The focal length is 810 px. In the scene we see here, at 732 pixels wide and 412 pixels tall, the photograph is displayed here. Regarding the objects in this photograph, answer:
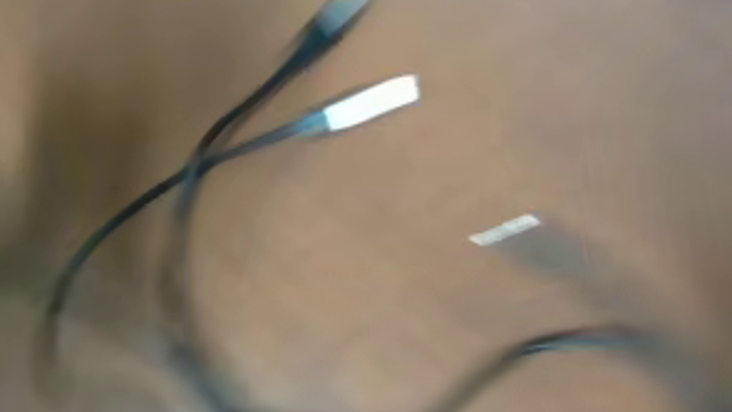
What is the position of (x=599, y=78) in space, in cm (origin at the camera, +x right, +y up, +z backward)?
(10.3, 5.7, -38.2)

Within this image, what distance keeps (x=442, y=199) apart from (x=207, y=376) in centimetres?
13.0

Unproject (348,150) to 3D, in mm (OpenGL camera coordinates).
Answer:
(-9, 26, -380)

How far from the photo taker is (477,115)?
38.0 centimetres

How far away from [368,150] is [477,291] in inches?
3.27

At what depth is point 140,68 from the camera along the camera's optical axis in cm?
41.1

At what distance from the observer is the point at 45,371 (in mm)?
352

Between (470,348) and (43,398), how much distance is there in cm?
19.0

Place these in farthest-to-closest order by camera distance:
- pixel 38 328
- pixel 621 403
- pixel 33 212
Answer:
1. pixel 33 212
2. pixel 38 328
3. pixel 621 403

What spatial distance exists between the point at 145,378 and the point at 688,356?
22.4 centimetres

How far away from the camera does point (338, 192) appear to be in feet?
1.222

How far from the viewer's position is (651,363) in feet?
1.085

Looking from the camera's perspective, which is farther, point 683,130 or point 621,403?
point 683,130

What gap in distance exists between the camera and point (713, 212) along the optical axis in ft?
1.155

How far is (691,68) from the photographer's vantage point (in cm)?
37.9

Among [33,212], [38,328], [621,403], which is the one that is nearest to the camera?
[621,403]

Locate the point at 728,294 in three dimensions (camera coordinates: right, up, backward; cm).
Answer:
(14.2, -3.5, -33.9)

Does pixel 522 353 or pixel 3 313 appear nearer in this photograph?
pixel 522 353

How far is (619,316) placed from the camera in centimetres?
33.9

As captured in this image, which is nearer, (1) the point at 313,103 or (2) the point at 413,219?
(2) the point at 413,219

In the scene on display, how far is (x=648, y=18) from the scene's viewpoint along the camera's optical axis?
0.391 meters

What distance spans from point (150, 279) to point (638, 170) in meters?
0.221

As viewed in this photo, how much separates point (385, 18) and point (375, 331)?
0.158m
